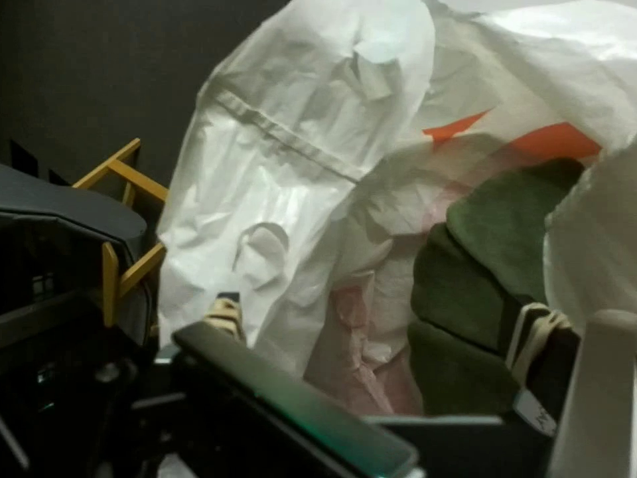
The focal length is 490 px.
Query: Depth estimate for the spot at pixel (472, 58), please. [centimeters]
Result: 25 cm
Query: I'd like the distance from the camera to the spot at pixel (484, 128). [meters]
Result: 0.26 m
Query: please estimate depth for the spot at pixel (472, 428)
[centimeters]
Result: 9 cm
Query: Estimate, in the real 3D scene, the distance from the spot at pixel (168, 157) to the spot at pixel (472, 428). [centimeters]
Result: 227 cm
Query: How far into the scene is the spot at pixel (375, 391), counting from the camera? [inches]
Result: 14 in
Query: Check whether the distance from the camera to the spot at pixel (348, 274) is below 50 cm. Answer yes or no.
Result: Yes
